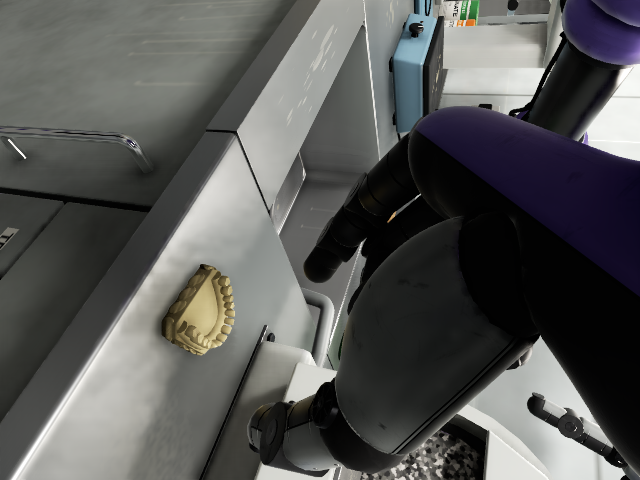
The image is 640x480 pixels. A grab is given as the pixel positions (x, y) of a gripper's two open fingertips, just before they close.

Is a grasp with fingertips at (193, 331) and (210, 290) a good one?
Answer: No

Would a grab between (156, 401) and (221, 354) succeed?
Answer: No

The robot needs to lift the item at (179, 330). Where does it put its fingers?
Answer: [[183, 362], [211, 257]]

